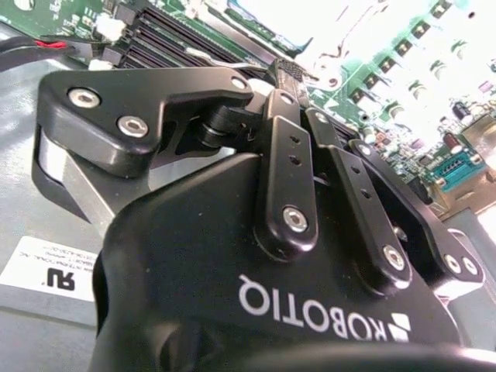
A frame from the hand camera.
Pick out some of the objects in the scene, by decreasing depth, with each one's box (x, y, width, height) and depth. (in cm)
green circuit board: [0, 0, 496, 191], 16.9 cm
black cable: [0, 46, 77, 26], 10.9 cm

